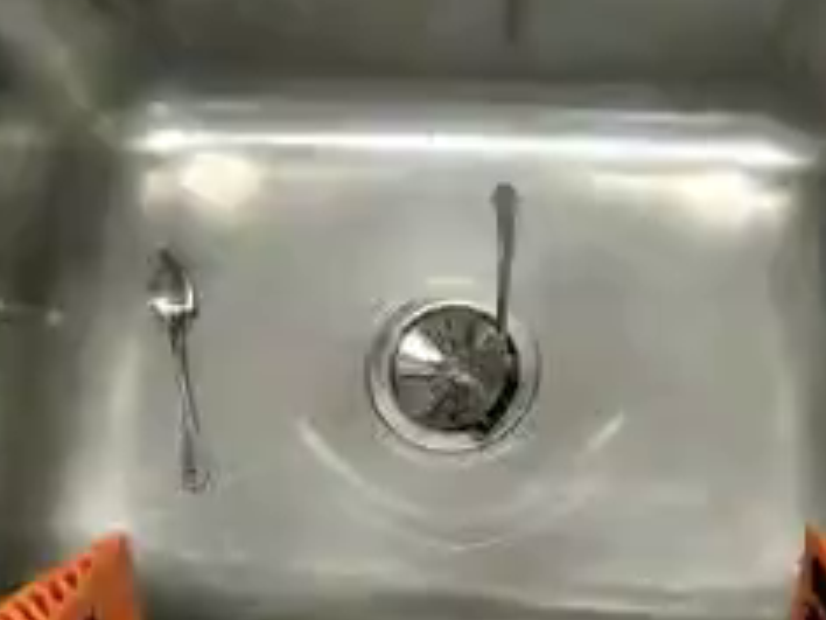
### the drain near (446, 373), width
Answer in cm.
10.7 cm

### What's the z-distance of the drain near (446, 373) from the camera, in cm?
54.8 cm

